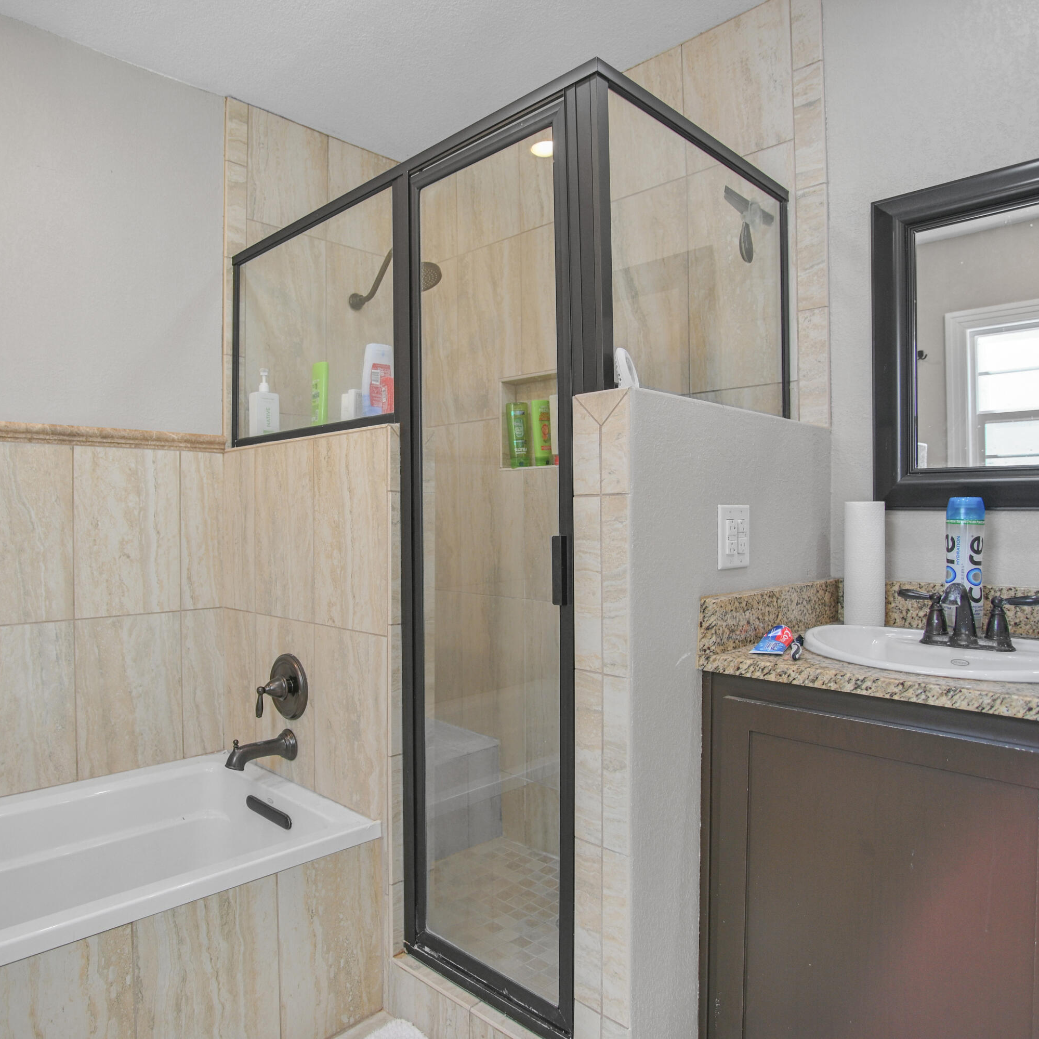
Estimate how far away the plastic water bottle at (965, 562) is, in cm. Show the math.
Endpoints: (979, 497), (979, 626)
Actual size ≈ 26.0 cm
Apparent size = 626 - 497 = 129 px
Focal length ≈ 740 px
Distance from the camera = focal length · actual size / apparent size = 740 · 26.0 / 129 = 149.1 cm
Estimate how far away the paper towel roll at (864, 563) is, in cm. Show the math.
Endpoints: (864, 501), (864, 625)
Actual size ≈ 27.5 cm
Apparent size = 625 - 501 = 124 px
Distance from the camera = focal length · actual size / apparent size = 740 · 27.5 / 124 = 164.1 cm
